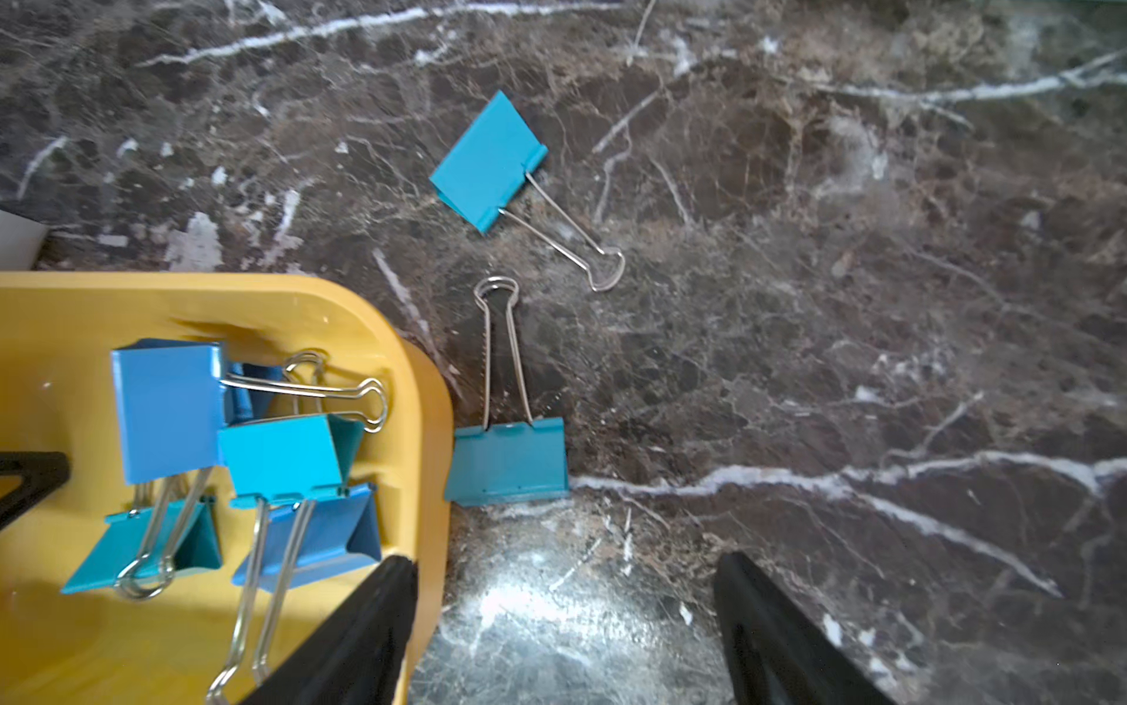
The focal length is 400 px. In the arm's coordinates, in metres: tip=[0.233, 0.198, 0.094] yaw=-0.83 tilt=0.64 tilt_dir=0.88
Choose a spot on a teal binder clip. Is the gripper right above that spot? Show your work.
Teal binder clip: at (510, 459)
Spot straight below the gripper: (580, 506)
Error right in the image ≈ -0.029 m
Error up in the image ≈ 0.021 m
Image right, in the arm's axes = (cos(yaw), sin(yaw)) = (cos(-0.83), sin(-0.83)) = (0.675, -0.738)
Image up, in the arm's axes = (-sin(yaw), cos(yaw)) = (0.738, 0.675)
Move = error right × image right + error up × image up = -0.029 × (0.675, -0.738) + 0.021 × (0.738, 0.675) = (-0.004, 0.036) m
New position = tip + move = (0.233, 0.198) + (-0.004, 0.036) = (0.229, 0.234) m
Length of the move = √((-0.004)² + 0.036²) = 0.036 m
Lined up (within 0.02 m)? 0.036 ≥ 0.02, so no
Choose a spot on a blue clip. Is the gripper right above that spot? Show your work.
Blue clip: at (342, 534)
Spot straight below the gripper: (580, 506)
Error right in the image ≈ -0.094 m
Error up in the image ≈ -0.006 m
Image right, in the arm's axes = (cos(yaw), sin(yaw)) = (cos(-0.83), sin(-0.83)) = (0.675, -0.738)
Image up, in the arm's axes = (-sin(yaw), cos(yaw)) = (0.738, 0.675)
Move = error right × image right + error up × image up = -0.094 × (0.675, -0.738) + (-0.006) × (0.738, 0.675) = (-0.068, 0.065) m
New position = tip + move = (0.233, 0.198) + (-0.068, 0.065) = (0.165, 0.263) m
Length of the move = √((-0.068)² + 0.065²) = 0.094 m
Lined up (within 0.02 m)? 0.094 ≥ 0.02, so no
